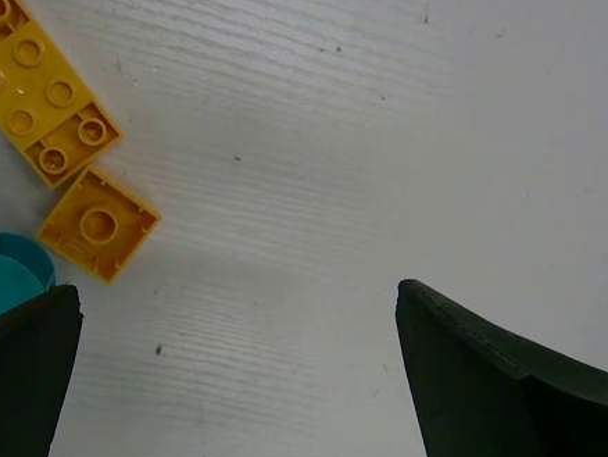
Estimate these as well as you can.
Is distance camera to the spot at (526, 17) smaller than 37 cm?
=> yes
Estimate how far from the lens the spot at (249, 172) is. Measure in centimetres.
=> 22.1 cm
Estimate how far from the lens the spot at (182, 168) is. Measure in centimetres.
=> 21.2 cm
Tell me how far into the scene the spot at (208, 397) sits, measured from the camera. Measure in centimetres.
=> 23.6 cm
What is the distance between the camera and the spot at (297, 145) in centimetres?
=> 22.5 cm
